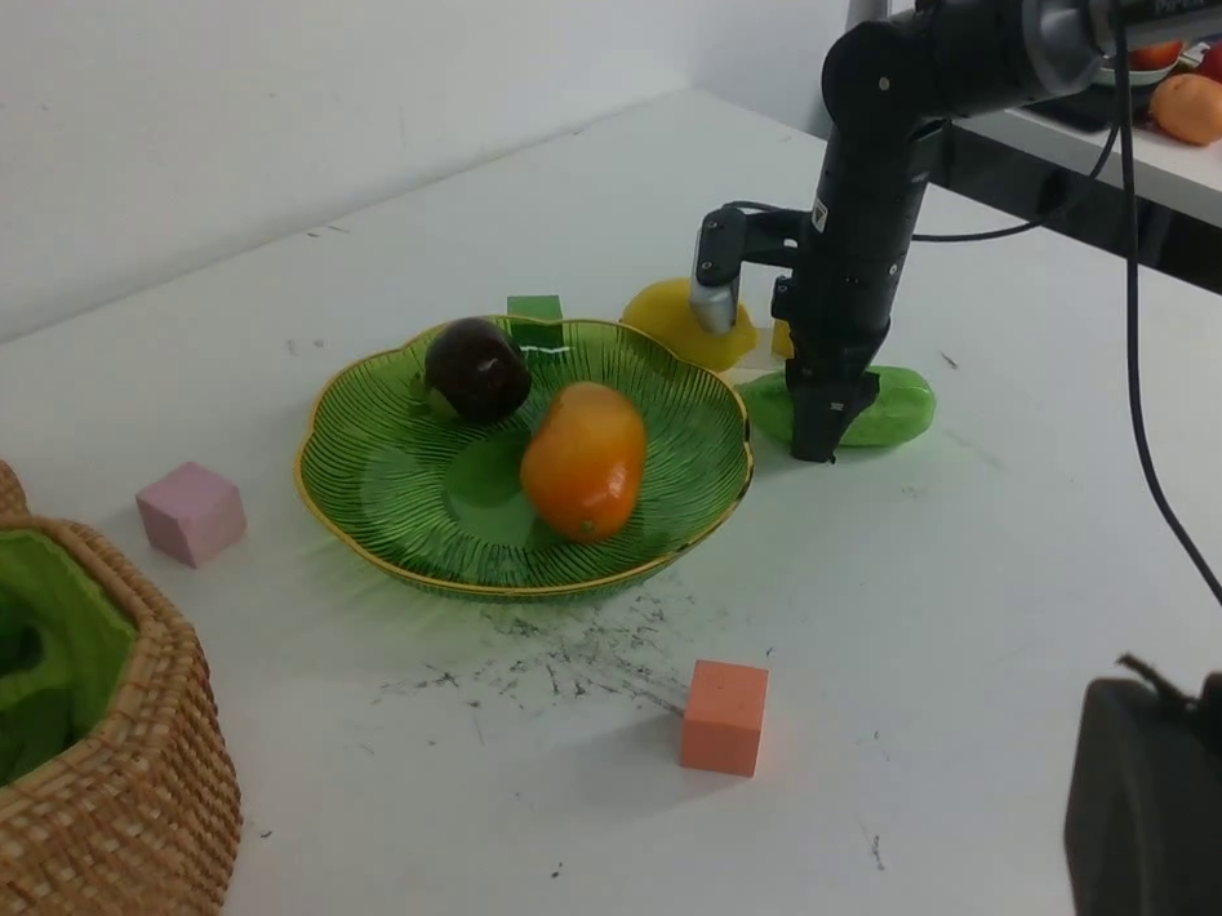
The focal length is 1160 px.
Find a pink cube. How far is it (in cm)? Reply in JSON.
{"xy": [190, 505], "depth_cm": 57.7}
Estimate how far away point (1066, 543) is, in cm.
66.3
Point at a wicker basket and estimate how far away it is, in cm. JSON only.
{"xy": [103, 836], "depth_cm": 38.1}
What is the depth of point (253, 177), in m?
0.823
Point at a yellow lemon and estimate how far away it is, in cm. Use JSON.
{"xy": [660, 311], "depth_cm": 72.6}
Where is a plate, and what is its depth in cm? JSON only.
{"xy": [408, 475], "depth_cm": 64.8}
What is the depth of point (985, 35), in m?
0.517
